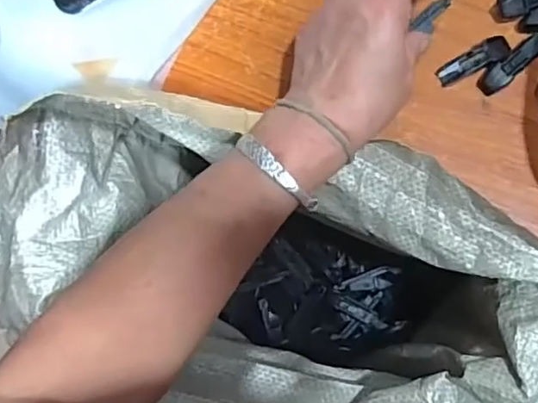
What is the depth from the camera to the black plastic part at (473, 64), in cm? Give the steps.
Opposite edges: (438, 82), (507, 41)
True size across the view ≈ 5.8 cm
Size in the image = √((507 − 438)² + (82 − 41)²) = 80 px
Focal length ≈ 580 px
Depth = focal length × true size ÷ size in the image = 580 × 5.8 ÷ 80 = 42.0 cm
